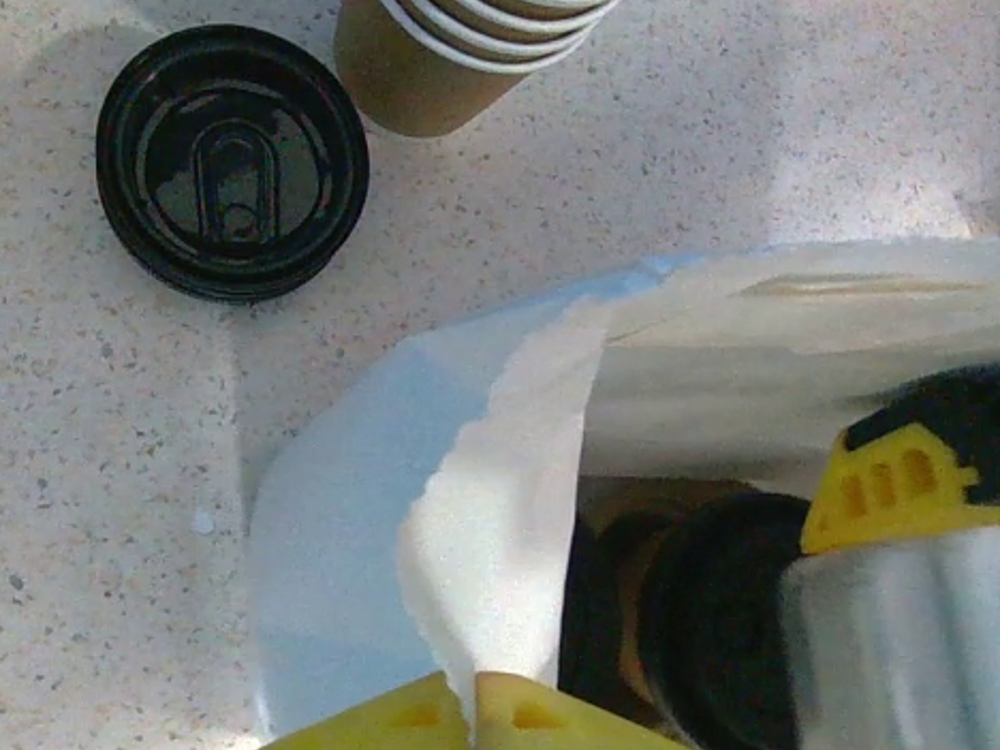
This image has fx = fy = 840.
> Check whether the width of the black lid located at (233, 150) is under 62 mm.
no
